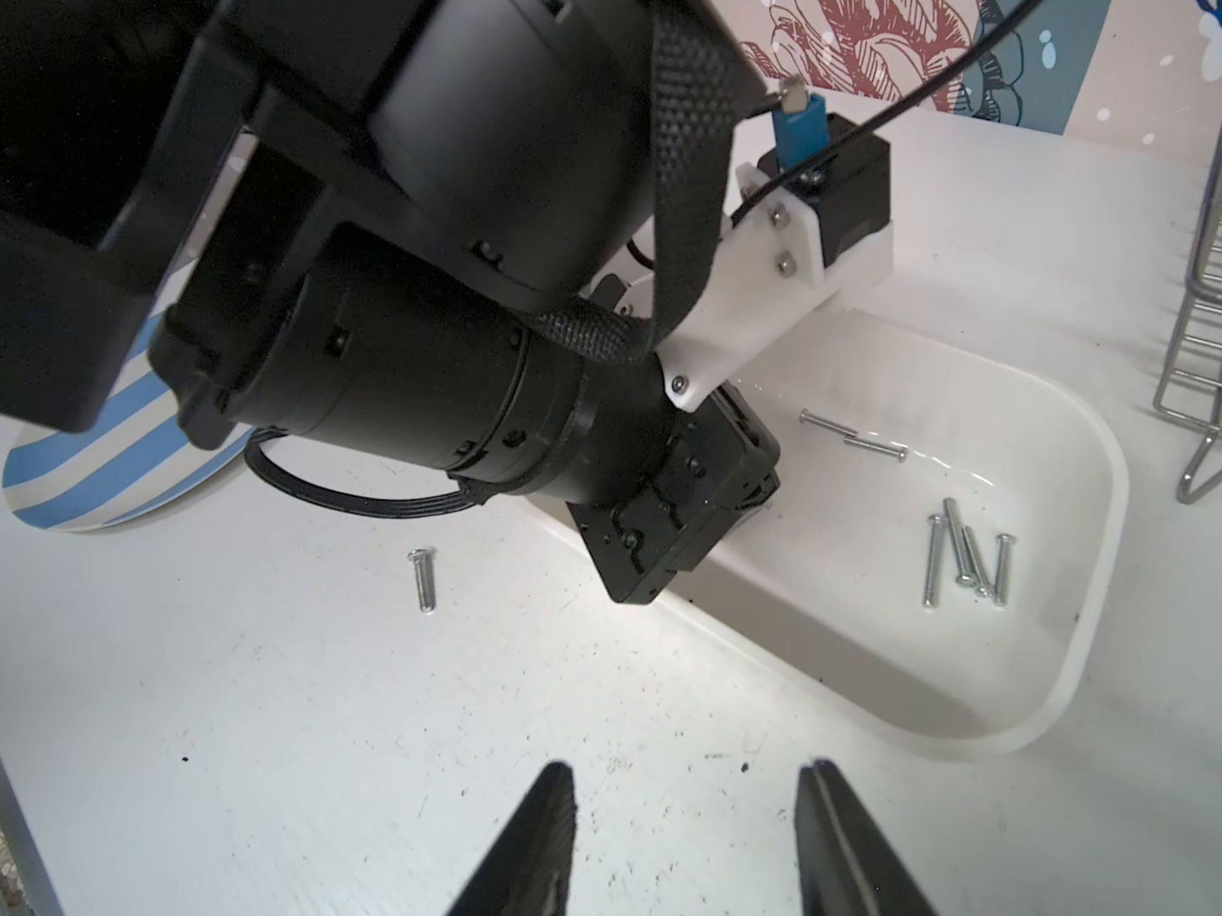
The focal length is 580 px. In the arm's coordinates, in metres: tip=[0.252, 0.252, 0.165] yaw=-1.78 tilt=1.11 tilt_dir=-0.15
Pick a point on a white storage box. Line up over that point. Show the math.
White storage box: at (1103, 522)
Where the gripper would land: (725, 867)
Error right in the image ≈ 0.144 m
Error up in the image ≈ 0.094 m
Image right, in the arm's axes = (cos(yaw), sin(yaw)) = (cos(-1.78), sin(-1.78)) = (-0.208, -0.978)
Image up, in the arm's axes = (-sin(yaw), cos(yaw)) = (0.978, -0.208)
Move = error right × image right + error up × image up = 0.144 × (-0.208, -0.978) + 0.094 × (0.978, -0.208) = (0.062, -0.160) m
Target = tip + move = (0.252, 0.252) + (0.062, -0.160) = (0.314, 0.092) m
Length of the move = √(0.062² + (-0.160)²) = 0.172 m
Lined up before moving (within 0.02 m)? 0.172 ≥ 0.02, so no
